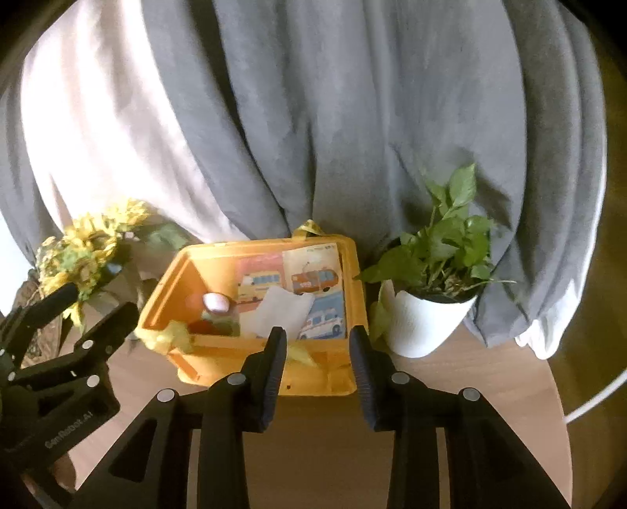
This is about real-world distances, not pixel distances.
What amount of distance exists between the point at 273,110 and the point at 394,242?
0.244 metres

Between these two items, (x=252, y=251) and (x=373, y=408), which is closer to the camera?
(x=373, y=408)

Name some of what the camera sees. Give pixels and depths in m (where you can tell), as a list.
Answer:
- sunflower bouquet (82, 247)
- potted green plant (431, 290): 0.263 m
- white cloth (282, 309): 0.325 m
- pink-and-red soft toy (216, 304): 0.404 m
- orange bin (188, 270): 0.365 m

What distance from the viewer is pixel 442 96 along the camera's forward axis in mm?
205

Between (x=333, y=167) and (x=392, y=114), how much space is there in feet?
0.438

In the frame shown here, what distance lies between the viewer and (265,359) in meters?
0.088

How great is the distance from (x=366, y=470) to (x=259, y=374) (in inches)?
10.72

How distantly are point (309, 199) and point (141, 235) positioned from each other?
31.7cm

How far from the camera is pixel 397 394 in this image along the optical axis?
0.071 m

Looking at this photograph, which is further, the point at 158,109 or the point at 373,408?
the point at 158,109

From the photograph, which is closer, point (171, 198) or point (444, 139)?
point (444, 139)

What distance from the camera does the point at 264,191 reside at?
1.169 feet

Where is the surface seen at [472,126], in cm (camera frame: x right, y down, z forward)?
(18.3, -16.8, 20.3)

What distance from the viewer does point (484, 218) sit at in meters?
0.216

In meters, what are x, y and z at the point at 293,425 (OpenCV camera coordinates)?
(-0.032, 0.211, 0.279)

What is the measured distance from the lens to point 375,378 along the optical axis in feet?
0.259

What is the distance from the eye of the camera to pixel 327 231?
365 millimetres

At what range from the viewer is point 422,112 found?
0.806 feet
